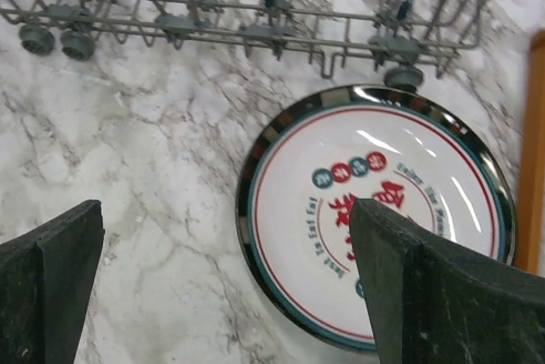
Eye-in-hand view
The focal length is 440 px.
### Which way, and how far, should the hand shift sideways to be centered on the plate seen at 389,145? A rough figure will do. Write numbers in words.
Right: thirteen centimetres

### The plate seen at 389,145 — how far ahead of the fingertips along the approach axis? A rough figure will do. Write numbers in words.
Sixteen centimetres

